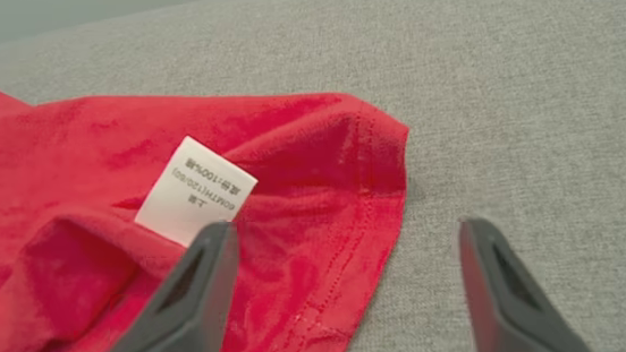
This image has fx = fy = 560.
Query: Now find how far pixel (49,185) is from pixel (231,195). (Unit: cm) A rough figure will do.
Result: 9 cm.
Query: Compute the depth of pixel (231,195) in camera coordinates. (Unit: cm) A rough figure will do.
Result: 17 cm.
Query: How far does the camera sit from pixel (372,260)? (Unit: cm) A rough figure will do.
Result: 18 cm.
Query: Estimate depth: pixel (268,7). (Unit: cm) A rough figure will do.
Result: 37 cm.
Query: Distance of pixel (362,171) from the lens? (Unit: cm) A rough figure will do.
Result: 19 cm.
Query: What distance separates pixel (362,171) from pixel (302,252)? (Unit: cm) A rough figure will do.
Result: 3 cm.
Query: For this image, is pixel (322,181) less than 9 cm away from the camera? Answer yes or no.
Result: No.
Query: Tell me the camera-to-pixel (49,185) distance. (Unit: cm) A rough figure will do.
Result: 22 cm.
